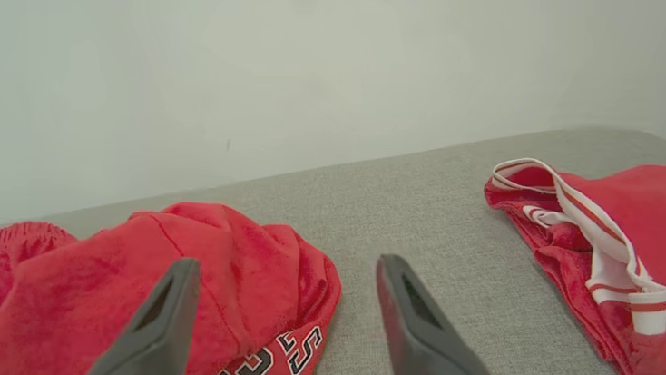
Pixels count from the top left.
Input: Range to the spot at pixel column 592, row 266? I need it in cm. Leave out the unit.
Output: 23.8
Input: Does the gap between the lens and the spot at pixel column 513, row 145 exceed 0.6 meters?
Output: no
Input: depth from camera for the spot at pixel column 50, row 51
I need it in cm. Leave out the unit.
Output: 59.4
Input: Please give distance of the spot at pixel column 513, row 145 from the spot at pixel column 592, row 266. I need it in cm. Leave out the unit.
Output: 25.0
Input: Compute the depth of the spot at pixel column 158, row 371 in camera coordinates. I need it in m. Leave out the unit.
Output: 0.077
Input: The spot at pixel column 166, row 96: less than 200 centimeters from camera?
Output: yes
